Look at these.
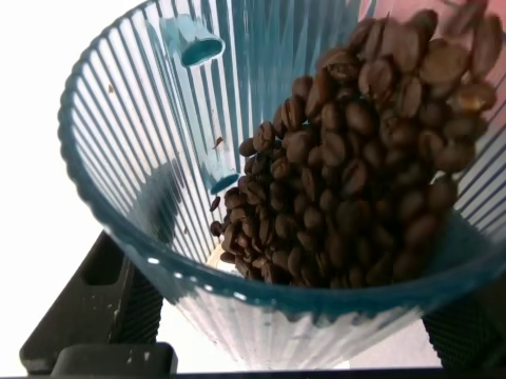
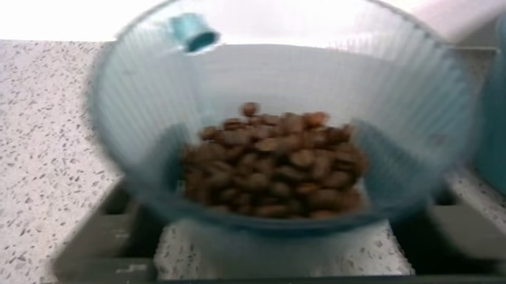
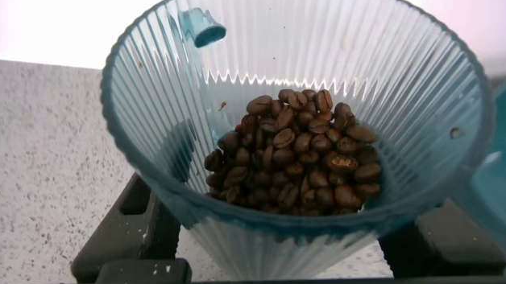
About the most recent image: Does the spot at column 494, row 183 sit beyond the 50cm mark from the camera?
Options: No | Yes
No
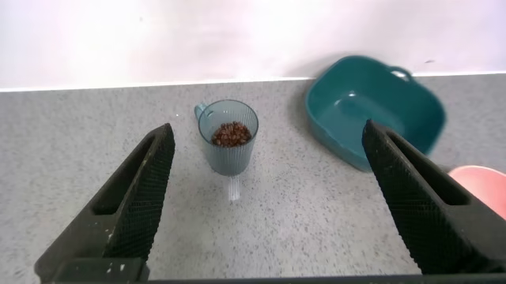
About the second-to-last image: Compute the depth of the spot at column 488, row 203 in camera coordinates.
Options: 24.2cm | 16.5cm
16.5cm
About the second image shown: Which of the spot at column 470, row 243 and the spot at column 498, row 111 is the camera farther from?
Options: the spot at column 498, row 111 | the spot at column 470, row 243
the spot at column 498, row 111
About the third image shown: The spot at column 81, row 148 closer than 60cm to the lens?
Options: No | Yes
Yes
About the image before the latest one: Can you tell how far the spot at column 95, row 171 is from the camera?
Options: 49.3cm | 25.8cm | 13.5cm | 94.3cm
25.8cm
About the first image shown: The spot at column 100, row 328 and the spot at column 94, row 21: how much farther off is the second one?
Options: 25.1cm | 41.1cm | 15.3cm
25.1cm
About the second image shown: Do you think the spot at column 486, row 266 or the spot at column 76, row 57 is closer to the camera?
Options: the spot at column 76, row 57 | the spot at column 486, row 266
the spot at column 486, row 266
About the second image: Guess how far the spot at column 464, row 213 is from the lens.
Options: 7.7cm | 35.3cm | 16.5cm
7.7cm
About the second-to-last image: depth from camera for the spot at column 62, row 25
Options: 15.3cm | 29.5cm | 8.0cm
29.5cm
